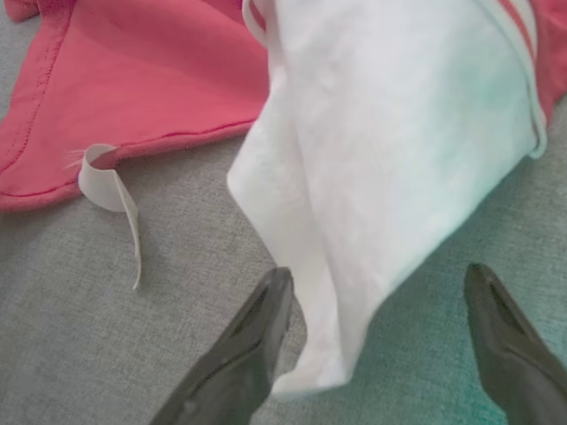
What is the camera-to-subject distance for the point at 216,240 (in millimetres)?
158

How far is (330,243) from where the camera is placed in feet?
0.31

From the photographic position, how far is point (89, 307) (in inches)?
6.62

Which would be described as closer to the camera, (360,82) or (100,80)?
(360,82)

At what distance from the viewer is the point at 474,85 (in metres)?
0.09

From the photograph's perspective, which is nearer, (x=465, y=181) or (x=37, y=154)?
(x=465, y=181)

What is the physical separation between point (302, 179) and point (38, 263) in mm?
127

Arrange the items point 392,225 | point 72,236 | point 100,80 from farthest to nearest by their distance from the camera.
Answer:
point 100,80 > point 72,236 > point 392,225

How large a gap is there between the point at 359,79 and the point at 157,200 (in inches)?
4.18

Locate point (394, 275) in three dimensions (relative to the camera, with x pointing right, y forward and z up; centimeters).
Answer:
(2.2, 8.4, -1.3)

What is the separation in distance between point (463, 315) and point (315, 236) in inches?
1.88

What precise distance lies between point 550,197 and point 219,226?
111 mm

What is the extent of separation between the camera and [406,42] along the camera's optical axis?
9.3cm

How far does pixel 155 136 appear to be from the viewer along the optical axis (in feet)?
0.60

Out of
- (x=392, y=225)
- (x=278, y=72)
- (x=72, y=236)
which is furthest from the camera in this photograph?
(x=72, y=236)

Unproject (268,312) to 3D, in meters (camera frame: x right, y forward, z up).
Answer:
(-0.003, 0.093, -0.022)

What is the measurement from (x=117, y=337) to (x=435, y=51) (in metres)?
0.14

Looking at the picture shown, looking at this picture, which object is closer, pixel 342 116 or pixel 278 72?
pixel 342 116

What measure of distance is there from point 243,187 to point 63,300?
97 millimetres

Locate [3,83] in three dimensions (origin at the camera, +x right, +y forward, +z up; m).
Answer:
(-0.151, 0.270, 0.070)

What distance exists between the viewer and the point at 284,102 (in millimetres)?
121

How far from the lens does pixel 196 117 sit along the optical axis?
0.18 metres

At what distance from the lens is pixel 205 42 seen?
7.34 inches
